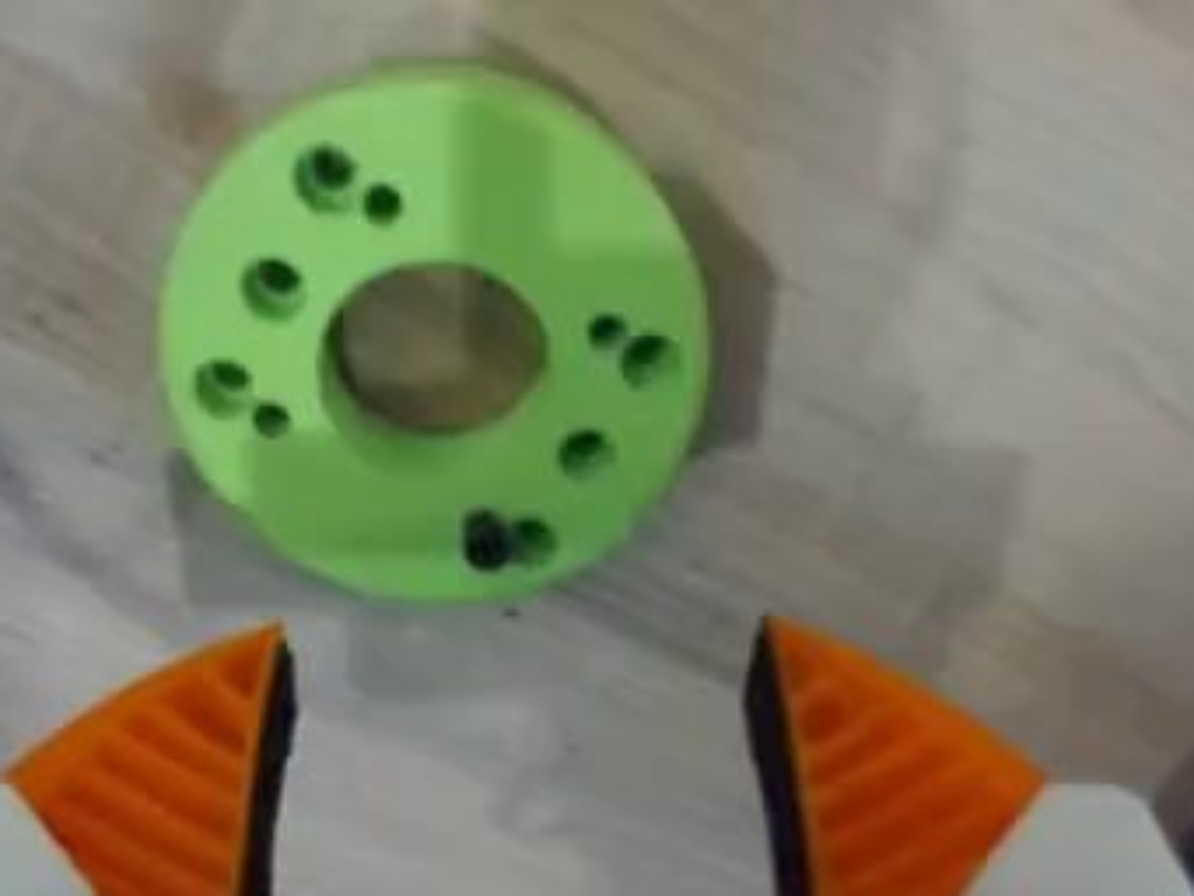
Before I do anything, I need to know how wide the green disc at (432, 169) is. Round it. Tell me briefly.
Answer:
Close to 9 centimeters.
How far into the scene is the green disc at (432, 169), counting from the camera? Round it. Tell me briefly.
Answer:
Maybe 19 centimeters.
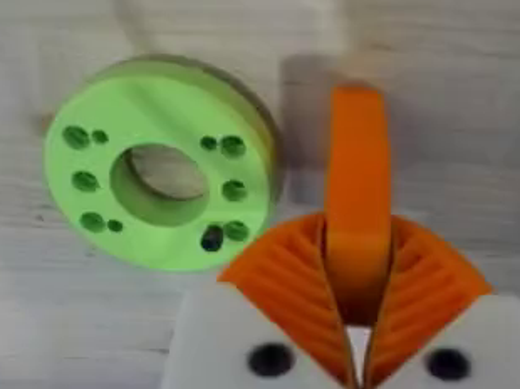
Before I do anything, I need to know how wide the bright green disc at (156, 101) is. Round it. Tell me briefly.
Answer:
Close to 9 centimeters.
How far into the scene is the bright green disc at (156, 101), counting from the camera? Round it. Tell me briefly.
Answer:
Maybe 22 centimeters.
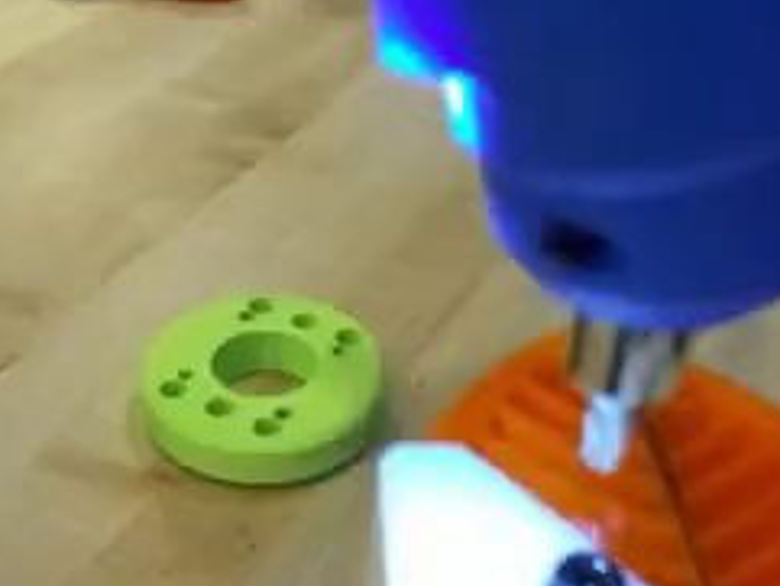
How far into the scene is the bright green disc at (263, 364), counting from the camera? Round it. Tell me briefly.
Answer:
Maybe 44 centimeters.
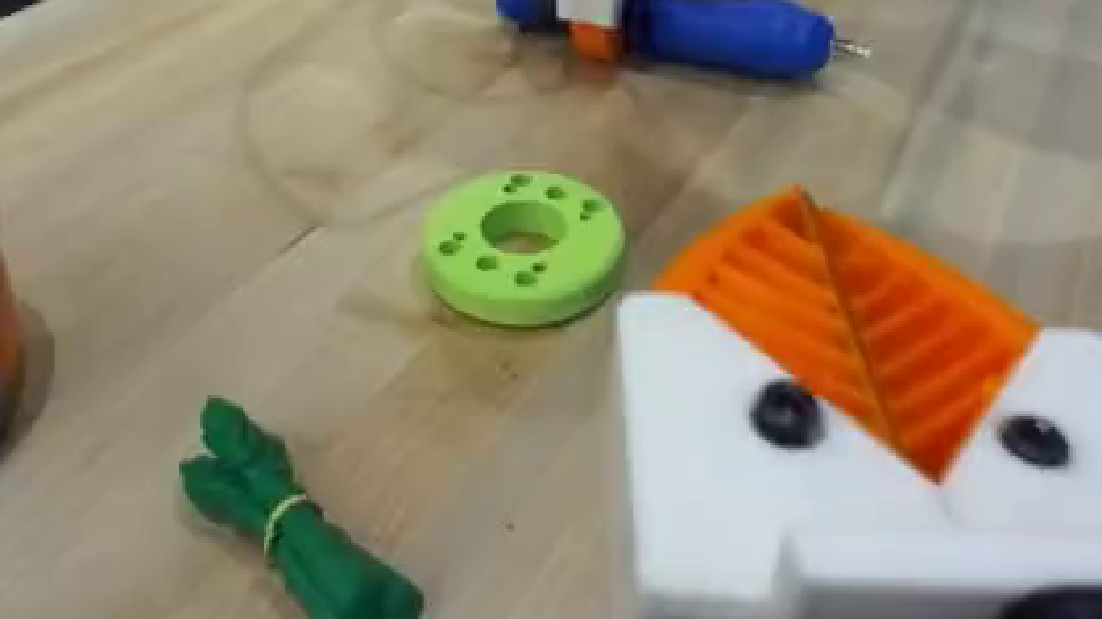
How far into the scene is the bright green disc at (512, 283), counting from the camera? Round it. Tell me briefly.
Answer:
Maybe 39 centimeters.
